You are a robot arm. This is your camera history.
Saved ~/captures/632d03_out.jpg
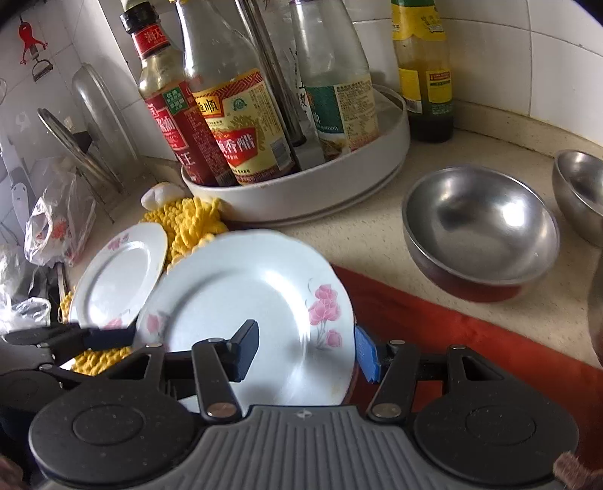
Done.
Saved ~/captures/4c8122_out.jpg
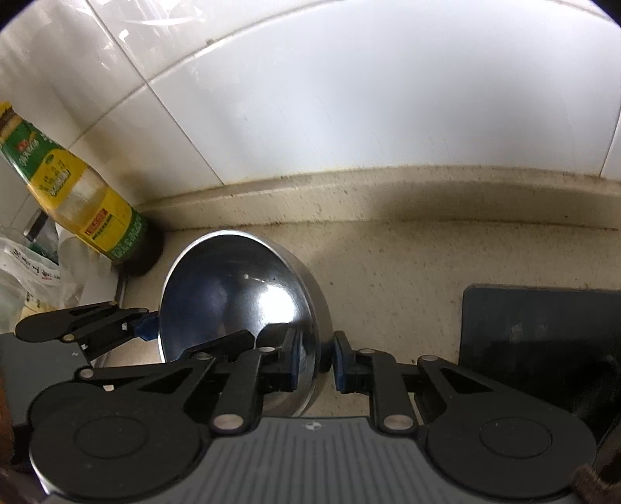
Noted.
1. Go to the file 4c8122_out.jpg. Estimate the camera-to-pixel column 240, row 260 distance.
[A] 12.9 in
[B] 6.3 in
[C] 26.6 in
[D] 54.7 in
B
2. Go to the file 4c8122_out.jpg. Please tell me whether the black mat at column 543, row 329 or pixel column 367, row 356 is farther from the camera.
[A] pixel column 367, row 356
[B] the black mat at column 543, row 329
B
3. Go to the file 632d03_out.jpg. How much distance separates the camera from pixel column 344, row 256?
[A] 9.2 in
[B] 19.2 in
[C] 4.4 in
A
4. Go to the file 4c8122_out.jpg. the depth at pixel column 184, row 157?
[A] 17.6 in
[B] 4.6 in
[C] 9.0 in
C
